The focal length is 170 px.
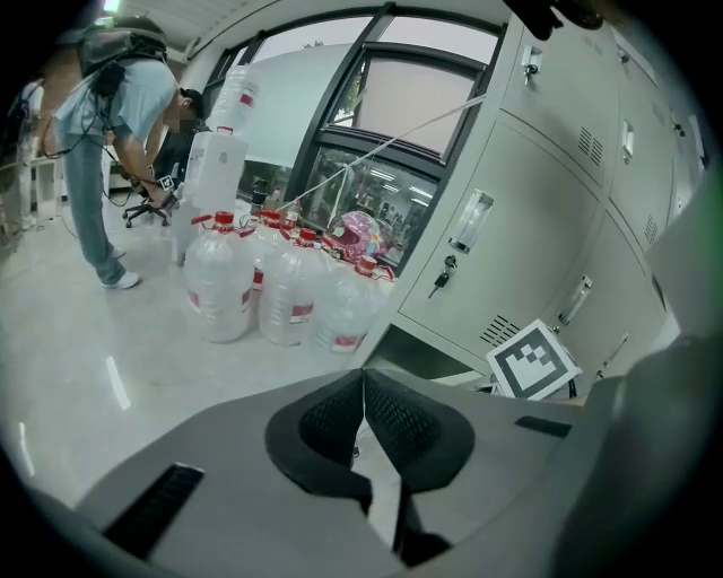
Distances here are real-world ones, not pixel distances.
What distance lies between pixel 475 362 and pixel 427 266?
0.809 ft

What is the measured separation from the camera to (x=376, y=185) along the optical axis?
1020 mm

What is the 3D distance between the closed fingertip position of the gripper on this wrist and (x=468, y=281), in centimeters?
27.0

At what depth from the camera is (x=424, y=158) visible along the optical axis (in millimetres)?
826

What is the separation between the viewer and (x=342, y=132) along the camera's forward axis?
0.940 m

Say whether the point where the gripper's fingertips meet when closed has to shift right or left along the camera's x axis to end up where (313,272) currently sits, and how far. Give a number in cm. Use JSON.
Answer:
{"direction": "left", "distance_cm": 19.0}

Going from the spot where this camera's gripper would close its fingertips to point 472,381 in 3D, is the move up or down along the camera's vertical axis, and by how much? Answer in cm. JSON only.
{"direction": "down", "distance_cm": 17.2}

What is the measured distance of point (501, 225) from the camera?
243 millimetres

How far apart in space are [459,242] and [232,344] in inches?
35.64

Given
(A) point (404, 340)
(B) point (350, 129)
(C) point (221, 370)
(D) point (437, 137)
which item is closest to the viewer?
(A) point (404, 340)

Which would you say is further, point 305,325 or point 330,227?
point 330,227

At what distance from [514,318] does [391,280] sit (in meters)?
0.462

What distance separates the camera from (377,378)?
0.095 meters

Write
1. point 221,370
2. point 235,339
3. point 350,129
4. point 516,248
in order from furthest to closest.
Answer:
point 350,129 > point 235,339 > point 221,370 > point 516,248

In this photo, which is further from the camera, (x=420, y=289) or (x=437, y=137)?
(x=437, y=137)

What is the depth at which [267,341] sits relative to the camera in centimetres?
73.4

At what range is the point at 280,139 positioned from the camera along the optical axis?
1123 mm

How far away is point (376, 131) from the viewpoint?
38.63 inches

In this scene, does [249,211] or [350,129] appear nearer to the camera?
[350,129]

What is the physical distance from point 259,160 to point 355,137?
100.1 centimetres

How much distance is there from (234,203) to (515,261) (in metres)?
1.538

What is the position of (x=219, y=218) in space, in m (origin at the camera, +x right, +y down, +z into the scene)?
(-0.488, -0.233, 0.466)

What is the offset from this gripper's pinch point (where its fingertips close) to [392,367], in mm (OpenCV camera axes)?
(97, 224, 434)

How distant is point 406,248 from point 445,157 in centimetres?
60.3

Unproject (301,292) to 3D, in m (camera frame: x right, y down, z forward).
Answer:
(-0.235, 0.027, 0.642)

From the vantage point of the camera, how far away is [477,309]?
0.973 feet

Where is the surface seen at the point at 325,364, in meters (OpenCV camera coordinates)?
(-0.158, 0.346, 0.709)
